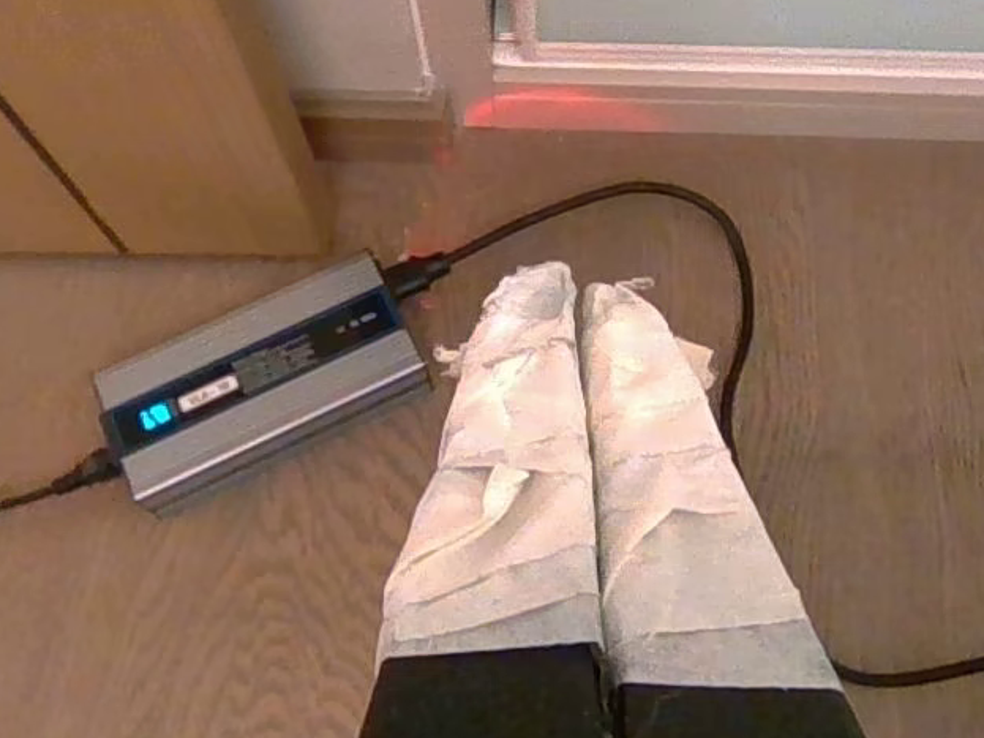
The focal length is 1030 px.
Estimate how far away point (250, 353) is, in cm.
75.7
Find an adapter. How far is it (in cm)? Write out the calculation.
Pixel: (308, 357)
Edge pixels: (110, 448), (402, 318)
Size in the image = sqrt((402 - 110)**2 + (448 - 318)**2) = 320 px
Real size ~ 22.8 cm
Distance = focal length * real size / size in the image = 1030 * 22.8 / 320 = 73.4 cm
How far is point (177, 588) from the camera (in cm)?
75.0
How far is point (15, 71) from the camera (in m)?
0.605
